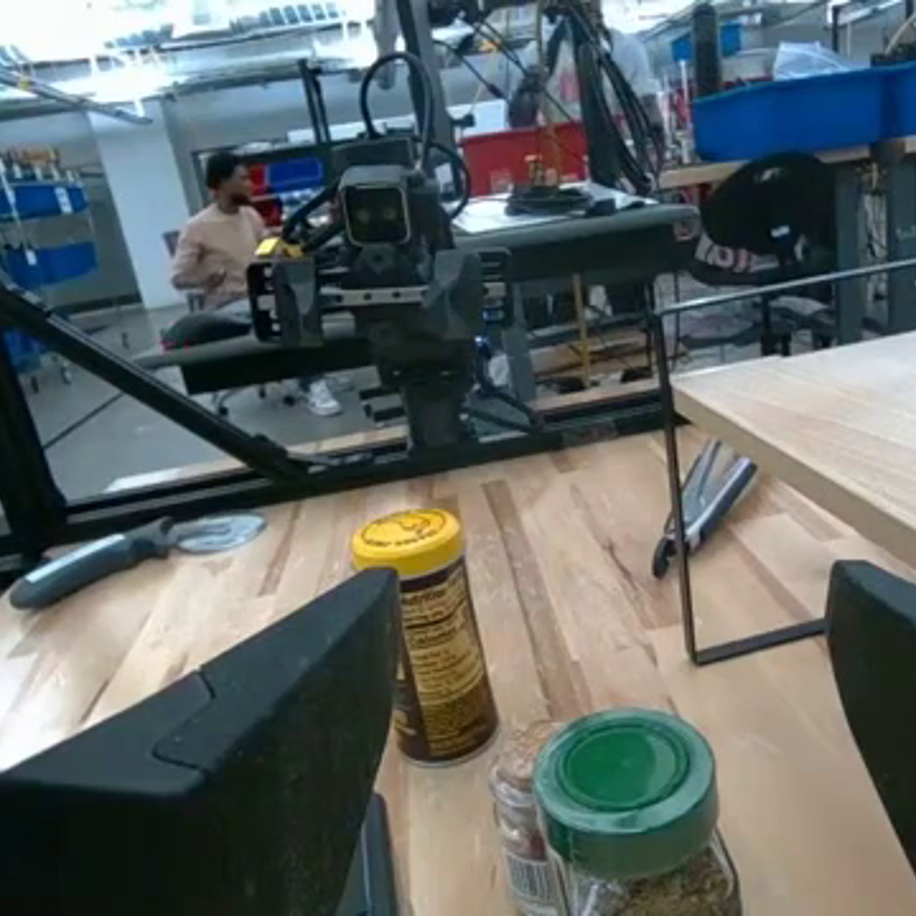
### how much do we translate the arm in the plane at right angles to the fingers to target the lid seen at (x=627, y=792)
That's 0.008 m right and 0.084 m down.

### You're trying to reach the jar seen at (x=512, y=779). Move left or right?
Left, as far as I can tell.

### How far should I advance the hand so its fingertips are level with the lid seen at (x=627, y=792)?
Close to 0.058 m.

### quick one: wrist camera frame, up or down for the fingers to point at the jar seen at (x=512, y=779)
Shift down.

